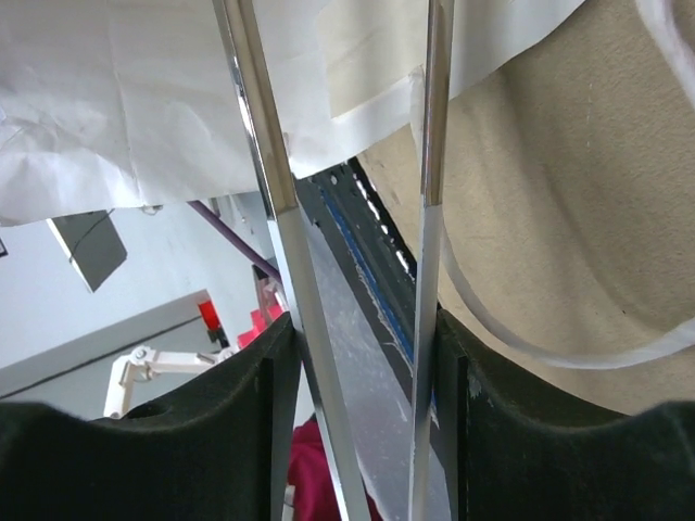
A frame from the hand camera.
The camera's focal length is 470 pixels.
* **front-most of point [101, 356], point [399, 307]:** point [399, 307]
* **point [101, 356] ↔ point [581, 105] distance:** 303.1 cm
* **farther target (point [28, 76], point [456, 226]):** point [456, 226]
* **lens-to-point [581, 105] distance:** 11.8 cm
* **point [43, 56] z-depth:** 13.8 cm
